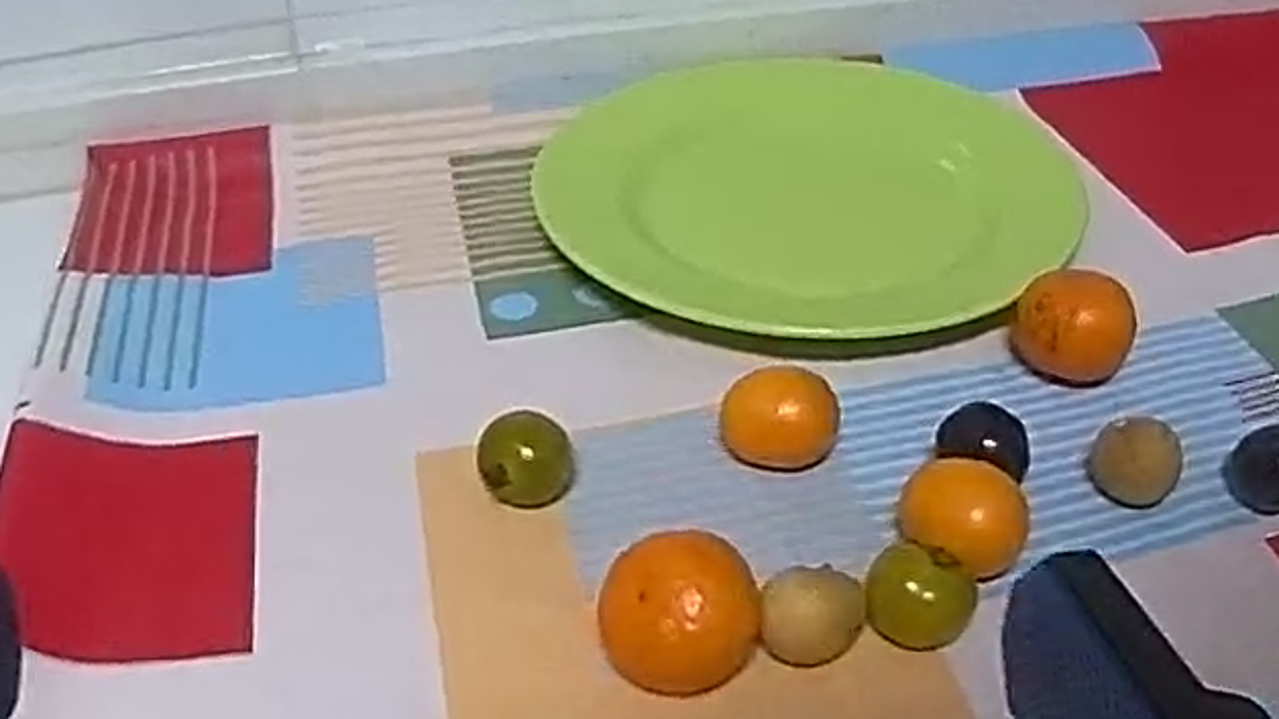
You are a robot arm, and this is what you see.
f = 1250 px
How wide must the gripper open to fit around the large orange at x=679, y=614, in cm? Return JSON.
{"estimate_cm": 3.9}

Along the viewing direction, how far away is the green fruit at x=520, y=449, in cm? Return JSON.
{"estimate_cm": 35.3}

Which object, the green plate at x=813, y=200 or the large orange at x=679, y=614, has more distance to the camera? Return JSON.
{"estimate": "green plate"}

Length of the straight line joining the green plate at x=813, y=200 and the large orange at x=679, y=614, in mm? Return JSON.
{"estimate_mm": 247}

